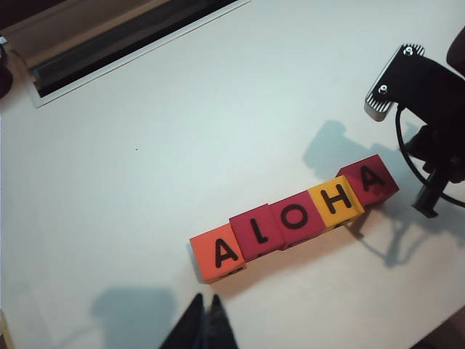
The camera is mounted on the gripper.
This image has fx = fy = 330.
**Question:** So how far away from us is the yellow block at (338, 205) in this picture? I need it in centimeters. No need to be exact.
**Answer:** It's about 39 cm away.

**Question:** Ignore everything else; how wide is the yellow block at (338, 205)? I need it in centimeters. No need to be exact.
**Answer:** I'd put it at 5 cm.

